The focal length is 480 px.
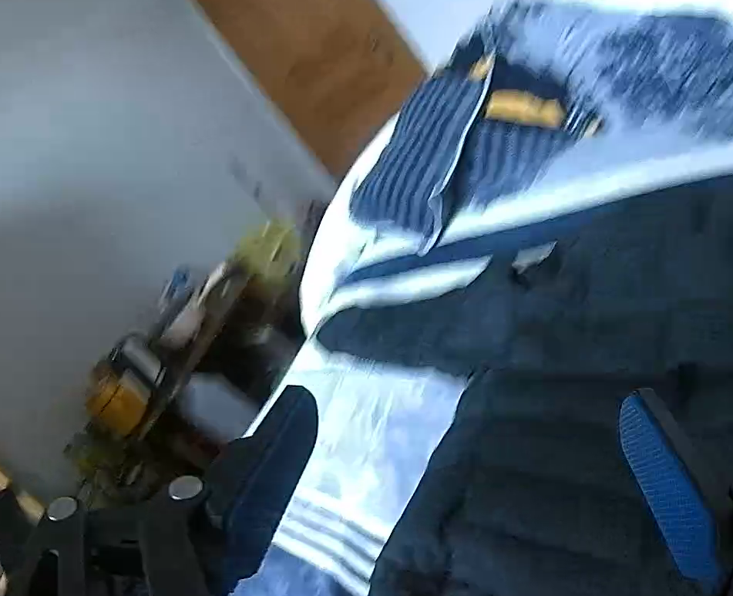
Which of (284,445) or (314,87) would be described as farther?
(314,87)

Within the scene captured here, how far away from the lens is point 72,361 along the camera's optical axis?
172.0 cm

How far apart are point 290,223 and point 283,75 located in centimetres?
107.5

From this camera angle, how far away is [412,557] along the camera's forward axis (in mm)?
400

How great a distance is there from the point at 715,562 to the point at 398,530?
421 mm

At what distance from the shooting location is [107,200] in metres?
1.94

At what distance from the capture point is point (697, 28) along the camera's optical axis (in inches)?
22.80

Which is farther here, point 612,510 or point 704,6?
point 704,6

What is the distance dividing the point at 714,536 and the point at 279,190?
9.020ft

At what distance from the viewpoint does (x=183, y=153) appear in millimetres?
2253

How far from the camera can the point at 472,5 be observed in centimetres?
172.2

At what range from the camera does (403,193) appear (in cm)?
104.2

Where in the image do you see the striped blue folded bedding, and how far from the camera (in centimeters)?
(456, 151), 97.2 centimeters

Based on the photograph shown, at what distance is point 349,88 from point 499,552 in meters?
2.38

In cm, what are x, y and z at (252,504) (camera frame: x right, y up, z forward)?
(-2.4, -4.0, 8.6)

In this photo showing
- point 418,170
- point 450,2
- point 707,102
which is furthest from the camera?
point 450,2

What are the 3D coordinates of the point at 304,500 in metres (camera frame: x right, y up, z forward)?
(-0.100, -0.291, 0.642)

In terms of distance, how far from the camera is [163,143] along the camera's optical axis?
2176 mm
